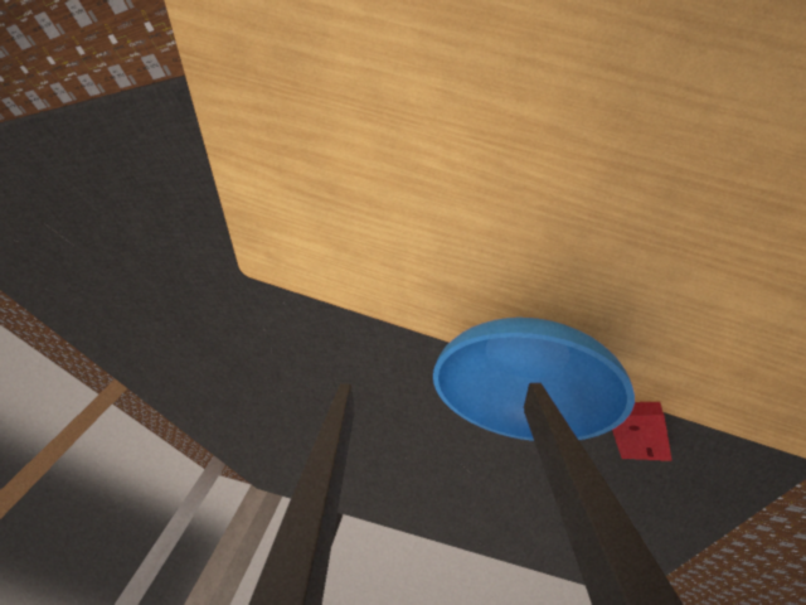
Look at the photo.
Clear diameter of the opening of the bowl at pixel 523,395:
127 mm
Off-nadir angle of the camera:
47°
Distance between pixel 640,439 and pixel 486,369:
144 mm
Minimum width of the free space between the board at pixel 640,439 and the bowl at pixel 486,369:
29 mm
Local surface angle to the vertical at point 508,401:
46°
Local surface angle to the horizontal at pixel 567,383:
33°
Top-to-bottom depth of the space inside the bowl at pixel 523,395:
38 mm
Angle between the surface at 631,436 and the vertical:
89°
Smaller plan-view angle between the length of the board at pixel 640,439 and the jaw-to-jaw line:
61°
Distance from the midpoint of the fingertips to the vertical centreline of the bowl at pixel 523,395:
117 mm
